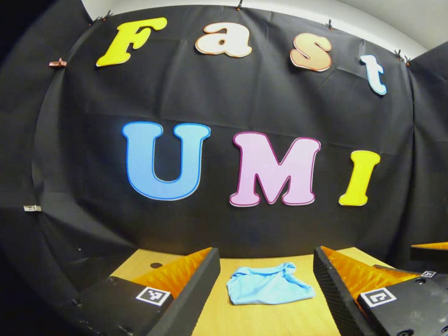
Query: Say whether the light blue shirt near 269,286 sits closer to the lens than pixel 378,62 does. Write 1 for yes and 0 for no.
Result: 1
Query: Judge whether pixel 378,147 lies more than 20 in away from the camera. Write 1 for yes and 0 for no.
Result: 1
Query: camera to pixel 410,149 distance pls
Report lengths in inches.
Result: 27.7 in, roughly.
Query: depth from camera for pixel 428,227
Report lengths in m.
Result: It's roughly 0.517 m from the lens.
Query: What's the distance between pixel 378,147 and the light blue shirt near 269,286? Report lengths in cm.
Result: My estimate is 85.1 cm.
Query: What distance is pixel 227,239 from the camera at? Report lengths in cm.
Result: 77.3 cm, roughly.
